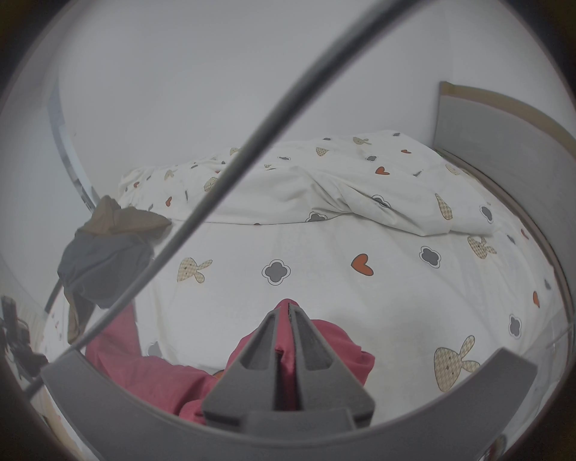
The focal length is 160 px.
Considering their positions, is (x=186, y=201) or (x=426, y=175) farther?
(x=186, y=201)

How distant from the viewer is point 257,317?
20.4 cm

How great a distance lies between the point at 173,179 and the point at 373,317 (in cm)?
82.0

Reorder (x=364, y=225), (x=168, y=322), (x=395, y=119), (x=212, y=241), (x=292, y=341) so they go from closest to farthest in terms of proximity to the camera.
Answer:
(x=292, y=341) → (x=168, y=322) → (x=364, y=225) → (x=212, y=241) → (x=395, y=119)

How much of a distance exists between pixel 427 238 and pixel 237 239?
0.401m

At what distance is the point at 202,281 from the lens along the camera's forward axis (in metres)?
0.262

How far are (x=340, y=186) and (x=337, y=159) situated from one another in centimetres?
18.8

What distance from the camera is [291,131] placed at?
2.215 feet

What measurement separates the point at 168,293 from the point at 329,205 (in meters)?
0.376

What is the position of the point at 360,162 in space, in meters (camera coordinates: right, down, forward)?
(0.209, -0.196, 0.401)

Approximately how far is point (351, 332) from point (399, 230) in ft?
0.728

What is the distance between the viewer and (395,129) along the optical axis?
0.633 meters

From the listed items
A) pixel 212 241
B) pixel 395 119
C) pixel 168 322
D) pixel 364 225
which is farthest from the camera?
pixel 395 119

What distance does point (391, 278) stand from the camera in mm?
210

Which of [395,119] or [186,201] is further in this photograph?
[395,119]

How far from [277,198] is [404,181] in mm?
290

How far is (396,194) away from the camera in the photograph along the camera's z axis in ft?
0.872

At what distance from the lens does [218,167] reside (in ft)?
1.736

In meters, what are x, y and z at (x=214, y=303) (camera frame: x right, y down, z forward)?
(-0.119, 0.120, 0.226)

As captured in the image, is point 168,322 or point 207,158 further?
point 207,158

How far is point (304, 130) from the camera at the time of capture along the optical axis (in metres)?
0.672

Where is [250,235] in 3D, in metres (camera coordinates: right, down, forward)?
(-0.081, 0.010, 0.340)

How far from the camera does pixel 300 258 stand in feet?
0.893
